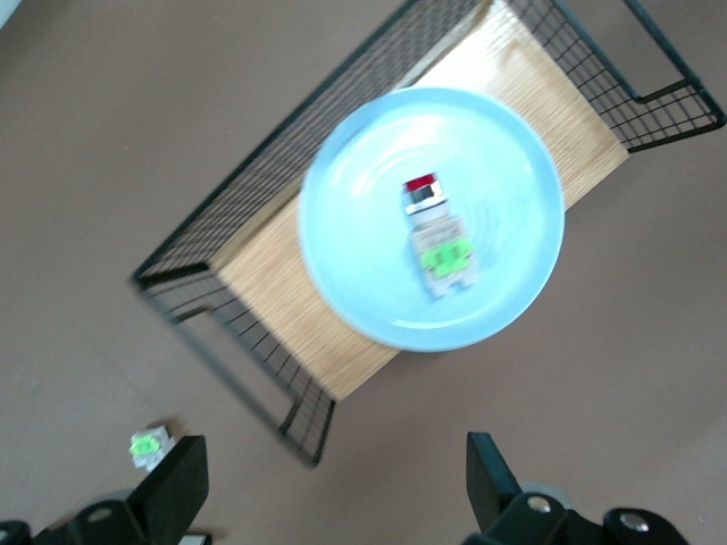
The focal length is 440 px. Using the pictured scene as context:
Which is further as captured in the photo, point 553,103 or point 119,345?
point 119,345

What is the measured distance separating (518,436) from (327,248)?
0.35 m

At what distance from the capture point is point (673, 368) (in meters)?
0.50

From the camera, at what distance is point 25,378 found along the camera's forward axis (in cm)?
53.4

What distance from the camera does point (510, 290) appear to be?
0.32m

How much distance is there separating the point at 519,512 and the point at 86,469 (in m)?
0.62

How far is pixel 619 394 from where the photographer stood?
1.655ft

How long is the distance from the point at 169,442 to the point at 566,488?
1.578 feet

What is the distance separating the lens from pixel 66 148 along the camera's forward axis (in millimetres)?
491

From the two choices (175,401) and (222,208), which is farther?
(175,401)

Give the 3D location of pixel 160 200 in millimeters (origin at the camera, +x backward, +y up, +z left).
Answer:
(-496, 87, 234)

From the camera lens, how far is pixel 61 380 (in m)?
0.53

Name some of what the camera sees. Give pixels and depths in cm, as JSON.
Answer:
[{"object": "plate", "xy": [342, 227], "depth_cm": 32.6}]

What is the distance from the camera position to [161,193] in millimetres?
495

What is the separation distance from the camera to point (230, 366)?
20.52 inches

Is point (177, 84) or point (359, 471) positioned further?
point (359, 471)

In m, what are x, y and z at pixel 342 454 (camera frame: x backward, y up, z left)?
(-0.531, -0.215, 0.030)

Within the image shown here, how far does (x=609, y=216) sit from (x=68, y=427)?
685 mm
